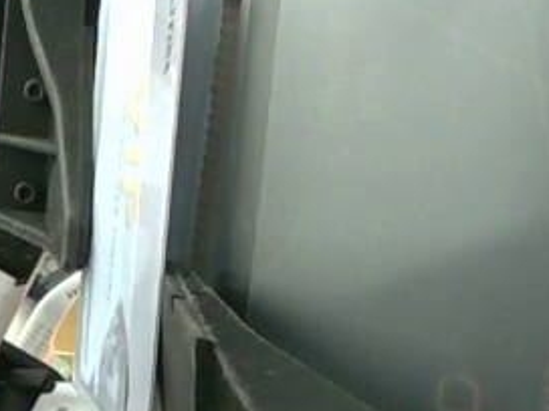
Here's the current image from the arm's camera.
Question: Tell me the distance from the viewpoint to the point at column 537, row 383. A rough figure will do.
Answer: 0.12 m

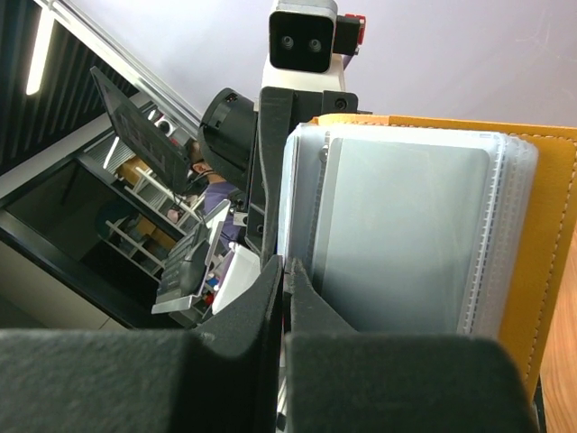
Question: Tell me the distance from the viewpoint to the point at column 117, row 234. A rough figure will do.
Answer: 4.47 m

